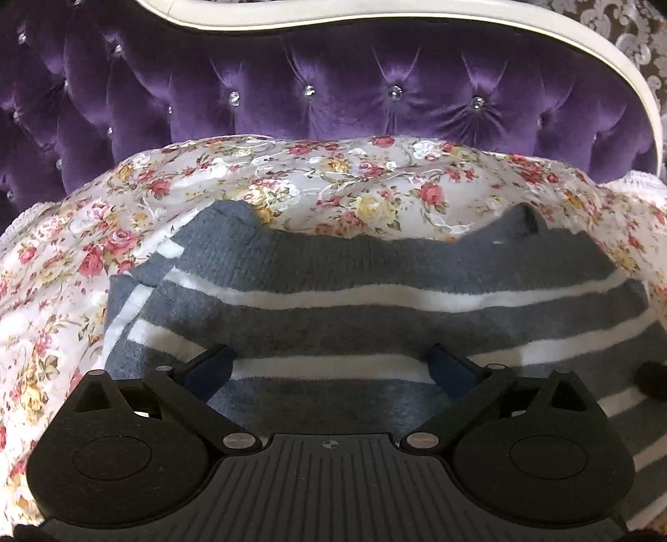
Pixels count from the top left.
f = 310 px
The spot at (367, 241) is how far from the camera in millimeters? Digits only. Answer: 176
Where along the depth axis is the spot at (87, 399), counting from the camera in millimeters? Digits only. Answer: 66
Checking: how far is the spot at (241, 380) from my camera right now in millimeters? Digits only. Answer: 125
I want to know how far the spot at (206, 307) is from the camera. [millimeters] Digits only. Answer: 151
Check whether the distance from the camera to the spot at (151, 296) exceeds 60 mm. Answer: yes
